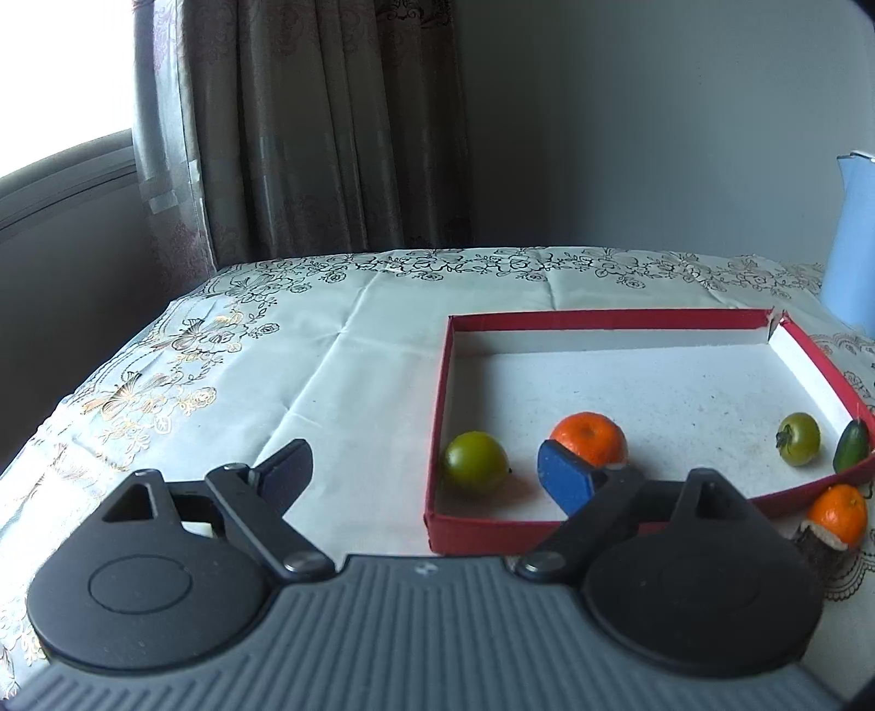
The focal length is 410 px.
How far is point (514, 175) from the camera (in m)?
1.106
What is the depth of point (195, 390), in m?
0.308
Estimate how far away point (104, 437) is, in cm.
25.8
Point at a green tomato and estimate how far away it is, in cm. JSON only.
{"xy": [475, 460], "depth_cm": 19.2}
